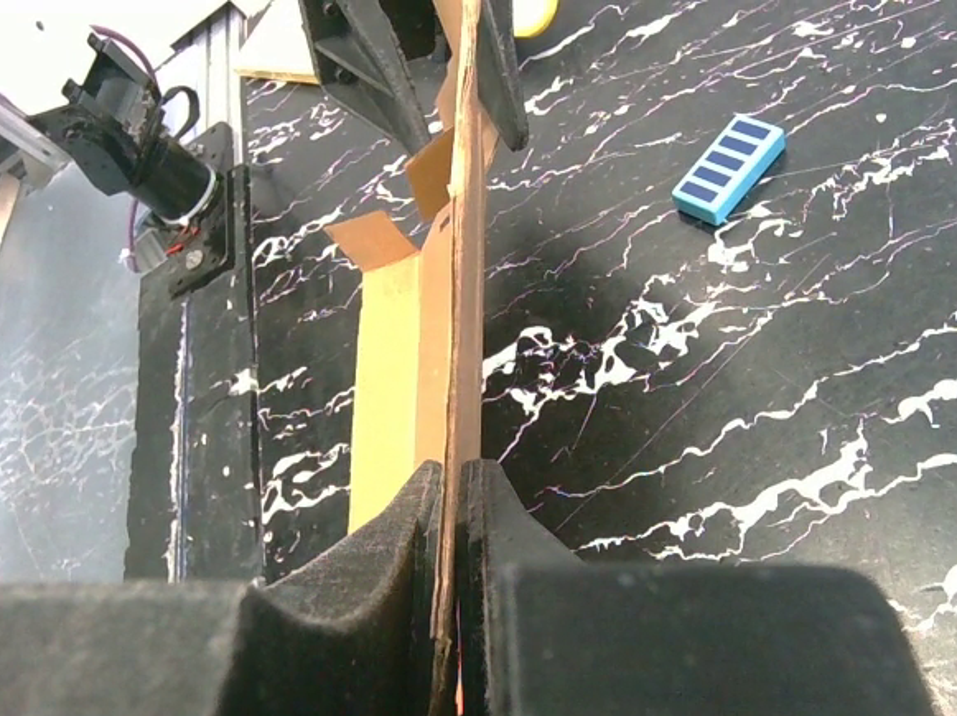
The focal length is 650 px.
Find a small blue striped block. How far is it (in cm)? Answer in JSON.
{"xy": [748, 147], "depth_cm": 33.8}
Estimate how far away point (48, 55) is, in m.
0.45
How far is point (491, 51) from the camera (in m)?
0.26
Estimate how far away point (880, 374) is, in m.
0.28
